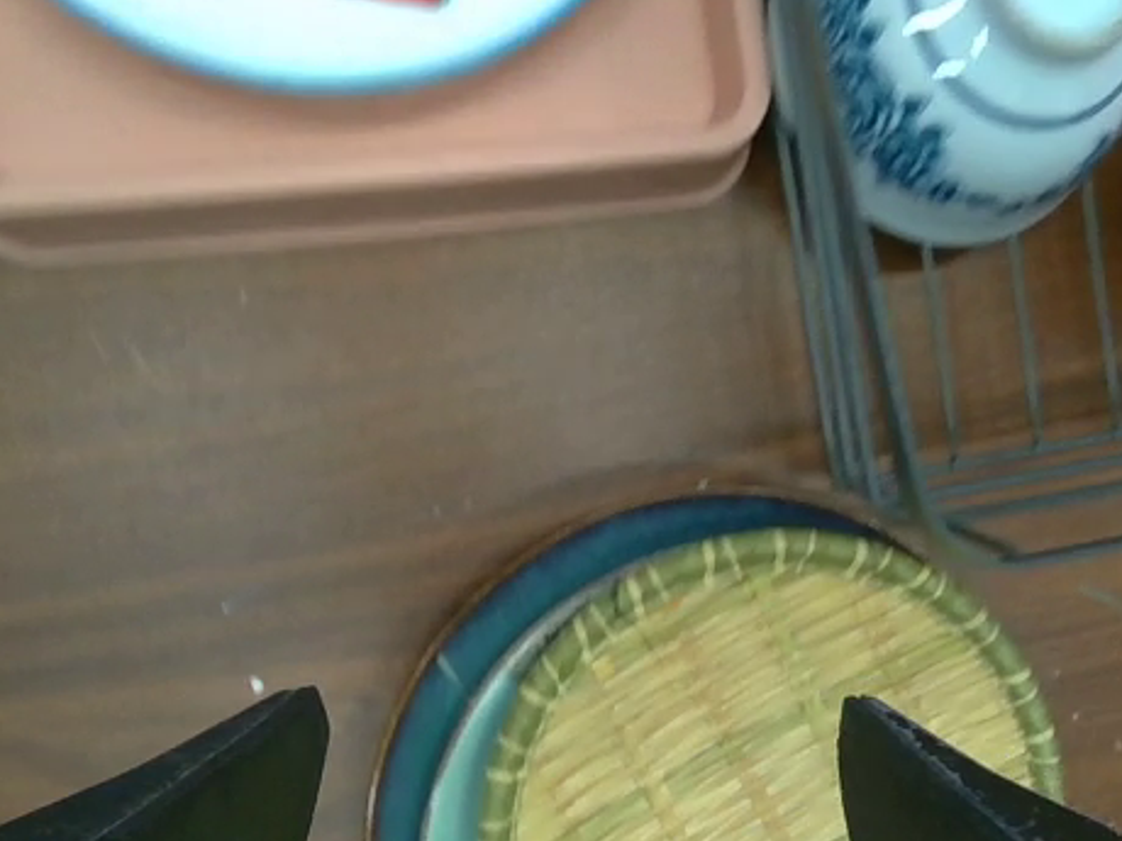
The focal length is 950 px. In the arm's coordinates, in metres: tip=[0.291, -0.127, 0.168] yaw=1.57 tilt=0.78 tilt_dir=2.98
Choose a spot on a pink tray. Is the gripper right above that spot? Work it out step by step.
Pink tray: pixel (81, 152)
Going straight down, the gripper lands at: (523, 604)
Error right in the image ≈ -0.119 m
Error up in the image ≈ 0.123 m
Image right, in the arm's axes = (cos(yaw), sin(yaw)) = (cos(1.57), sin(1.57)) = (0.001, 1.000)
Image up, in the arm's axes = (-sin(yaw), cos(yaw)) = (-1.000, 0.001)
Move = error right × image right + error up × image up = -0.119 × (0.001, 1.000) + 0.123 × (-1.000, 0.001) = (-0.123, -0.119) m
Target = tip + move = (0.291, -0.127) + (-0.123, -0.119) = (0.168, -0.246) m
Length of the move = √((-0.123)² + (-0.119)²) = 0.171 m
Lined up (within 0.02 m)? 0.171 ≥ 0.02, so no
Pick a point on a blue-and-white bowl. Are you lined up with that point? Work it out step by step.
Blue-and-white bowl: pixel (986, 74)
Going straight down, the gripper lands at: (523, 604)
Error right in the image ≈ 0.115 m
Error up in the image ≈ 0.140 m
Image right, in the arm's axes = (cos(yaw), sin(yaw)) = (cos(1.57), sin(1.57)) = (0.001, 1.000)
Image up, in the arm's axes = (-sin(yaw), cos(yaw)) = (-1.000, 0.001)
Move = error right × image right + error up × image up = 0.115 × (0.001, 1.000) + 0.140 × (-1.000, 0.001) = (-0.140, 0.115) m
Target = tip + move = (0.291, -0.127) + (-0.140, 0.115) = (0.151, -0.012) m
Length of the move = √((-0.140)² + 0.115²) = 0.181 m
Lined up (within 0.02 m)? 0.181 ≥ 0.02, so no
